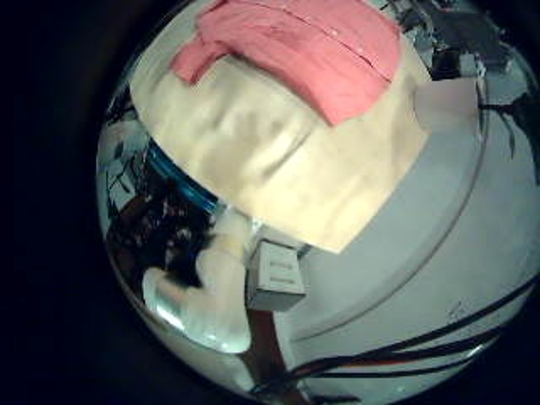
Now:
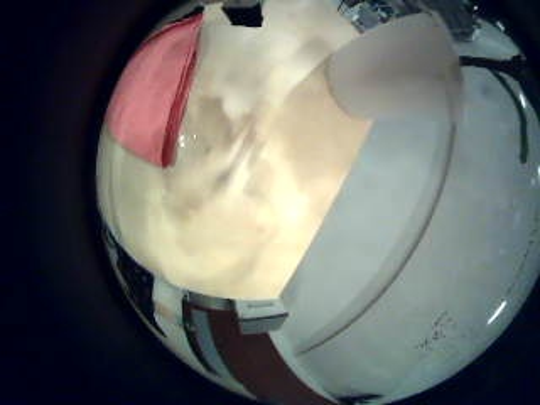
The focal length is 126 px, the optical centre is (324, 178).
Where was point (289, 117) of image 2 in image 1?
[396, 117]
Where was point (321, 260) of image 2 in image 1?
[353, 247]
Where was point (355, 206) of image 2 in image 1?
[395, 203]
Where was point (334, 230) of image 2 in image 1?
[373, 221]
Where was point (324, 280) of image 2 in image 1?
[352, 266]
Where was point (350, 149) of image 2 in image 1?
[416, 146]
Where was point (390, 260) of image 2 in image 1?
[419, 252]
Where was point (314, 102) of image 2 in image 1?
[406, 113]
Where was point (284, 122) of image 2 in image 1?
[393, 119]
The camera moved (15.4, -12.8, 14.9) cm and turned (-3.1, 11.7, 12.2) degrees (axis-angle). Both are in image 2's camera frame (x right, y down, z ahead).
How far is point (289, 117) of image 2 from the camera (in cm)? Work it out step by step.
Same point in image 1: (396, 117)
Lens distortion: too large to triangulate
Estimated depth ≈ 18.7 cm
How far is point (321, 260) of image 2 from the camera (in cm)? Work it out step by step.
Same point in image 1: (353, 247)
Lens distortion: too large to triangulate
Estimated depth ≈ 75.2 cm
